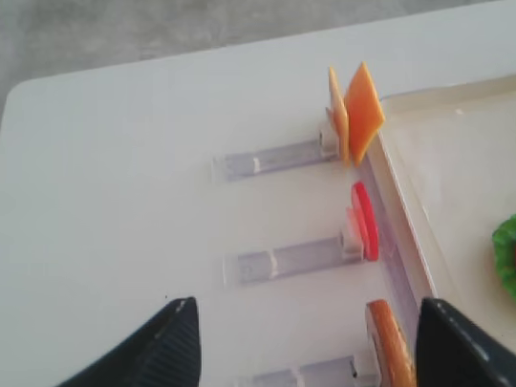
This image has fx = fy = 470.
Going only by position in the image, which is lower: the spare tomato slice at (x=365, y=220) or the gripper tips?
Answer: the gripper tips
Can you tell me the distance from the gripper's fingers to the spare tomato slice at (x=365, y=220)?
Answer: approx 30.9 centimeters
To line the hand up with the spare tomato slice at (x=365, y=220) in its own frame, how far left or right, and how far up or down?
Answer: 5.8 centimeters right / 9.5 centimeters down
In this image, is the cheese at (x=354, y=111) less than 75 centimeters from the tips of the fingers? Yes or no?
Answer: yes
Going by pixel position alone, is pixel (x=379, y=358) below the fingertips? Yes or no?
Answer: yes
